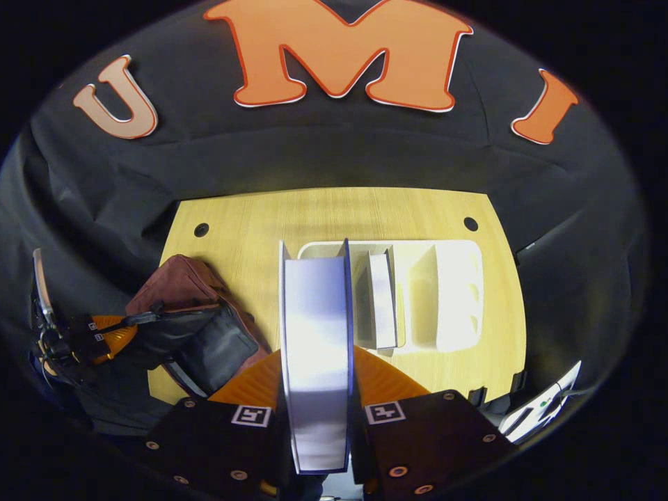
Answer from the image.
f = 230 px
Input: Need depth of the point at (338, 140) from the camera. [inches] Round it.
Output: I'd say 16 in.
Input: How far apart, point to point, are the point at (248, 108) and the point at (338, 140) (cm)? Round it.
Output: Roughly 19 cm in a straight line.
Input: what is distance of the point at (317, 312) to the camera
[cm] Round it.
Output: Looks like 11 cm.
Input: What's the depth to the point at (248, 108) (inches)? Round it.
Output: Maybe 11 in.
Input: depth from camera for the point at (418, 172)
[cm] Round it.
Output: It's roughly 53 cm from the lens.
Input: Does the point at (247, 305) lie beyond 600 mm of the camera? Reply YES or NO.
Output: NO
